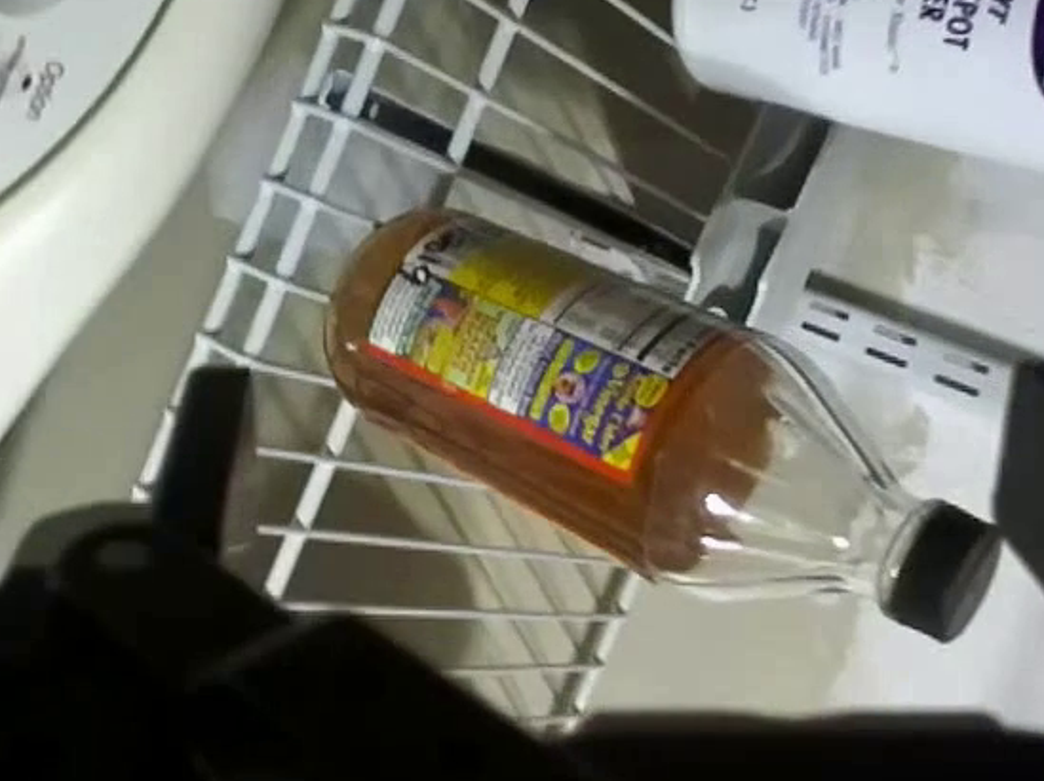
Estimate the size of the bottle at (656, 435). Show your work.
Real size ≈ 18.0 cm
Endpoints: (331, 297), (989, 577)
Apparent size = sqrt((989 - 331)^2 + (577 - 297)^2) = 715 px
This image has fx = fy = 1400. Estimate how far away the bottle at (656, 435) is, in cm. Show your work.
Depth = focal length * real size / apparent size = 1400 * 18.0 / 715 = 35.2 cm
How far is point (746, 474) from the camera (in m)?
0.329
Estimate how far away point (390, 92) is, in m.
0.417
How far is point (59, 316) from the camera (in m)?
0.538
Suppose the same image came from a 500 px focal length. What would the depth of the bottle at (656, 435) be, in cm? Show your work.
Depth = focal length * real size / apparent size = 500 * 18.0 / 715 = 12.6 cm
